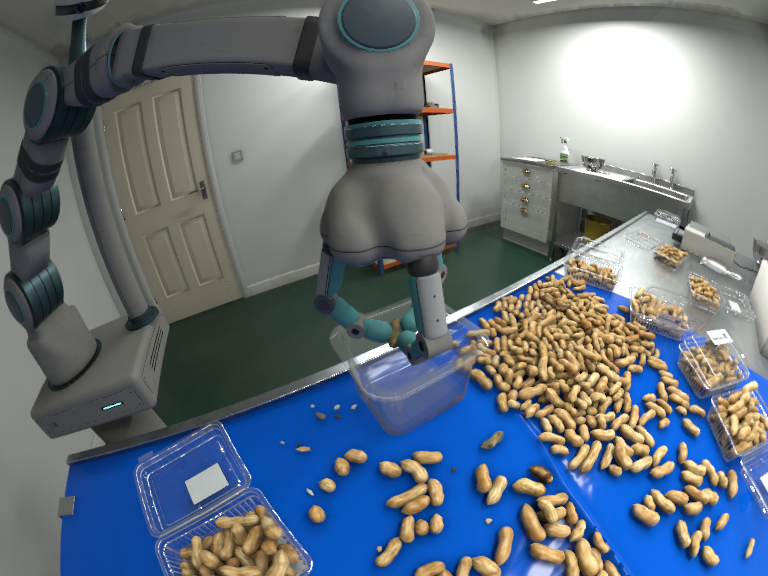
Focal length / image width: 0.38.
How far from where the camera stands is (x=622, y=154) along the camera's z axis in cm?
186.7

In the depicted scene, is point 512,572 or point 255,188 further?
point 255,188

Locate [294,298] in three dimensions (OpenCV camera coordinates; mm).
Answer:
(-731, 86, 2315)

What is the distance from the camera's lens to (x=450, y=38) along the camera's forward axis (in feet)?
7.36

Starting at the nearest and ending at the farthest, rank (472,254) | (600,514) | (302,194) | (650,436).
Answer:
(600,514)
(650,436)
(302,194)
(472,254)

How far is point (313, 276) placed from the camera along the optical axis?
263.2cm

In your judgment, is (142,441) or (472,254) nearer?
(142,441)

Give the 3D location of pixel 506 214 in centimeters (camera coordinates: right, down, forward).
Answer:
(128.7, -77.2, 282.6)

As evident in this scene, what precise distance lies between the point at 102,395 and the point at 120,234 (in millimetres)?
2167

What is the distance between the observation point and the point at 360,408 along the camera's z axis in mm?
411

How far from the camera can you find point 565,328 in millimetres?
469

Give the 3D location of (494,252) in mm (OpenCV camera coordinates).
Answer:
(1092, -351, 2739)

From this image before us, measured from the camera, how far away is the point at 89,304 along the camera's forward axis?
135.7cm

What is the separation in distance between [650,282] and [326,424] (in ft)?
2.99

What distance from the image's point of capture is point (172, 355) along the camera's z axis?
1745 mm

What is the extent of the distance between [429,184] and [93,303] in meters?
2.53

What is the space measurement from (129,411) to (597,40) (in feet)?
12.09

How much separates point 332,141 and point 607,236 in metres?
2.15

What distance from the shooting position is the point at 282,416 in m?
0.40

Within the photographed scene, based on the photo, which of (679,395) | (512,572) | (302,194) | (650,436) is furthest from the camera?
(302,194)

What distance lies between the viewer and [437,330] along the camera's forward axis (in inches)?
8.12

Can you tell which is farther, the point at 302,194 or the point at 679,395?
the point at 302,194

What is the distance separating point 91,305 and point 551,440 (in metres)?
2.61
